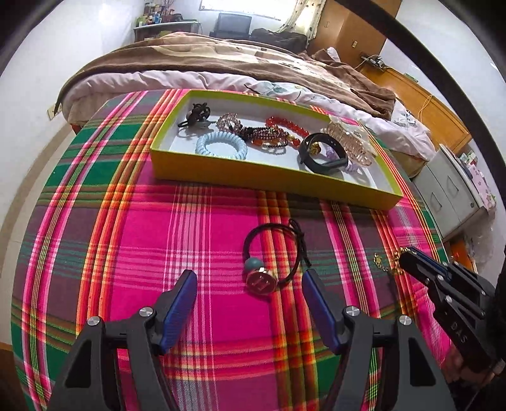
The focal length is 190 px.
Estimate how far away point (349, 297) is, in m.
0.139
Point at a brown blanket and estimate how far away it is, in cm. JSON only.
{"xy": [311, 74], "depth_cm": 83.3}
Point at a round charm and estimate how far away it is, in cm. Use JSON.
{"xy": [261, 280], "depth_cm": 12.1}
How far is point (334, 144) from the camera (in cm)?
22.0
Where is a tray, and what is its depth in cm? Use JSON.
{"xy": [271, 170], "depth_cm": 15.6}
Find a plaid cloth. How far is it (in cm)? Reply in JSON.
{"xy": [111, 236], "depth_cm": 12.4}
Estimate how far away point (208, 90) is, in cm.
22.0
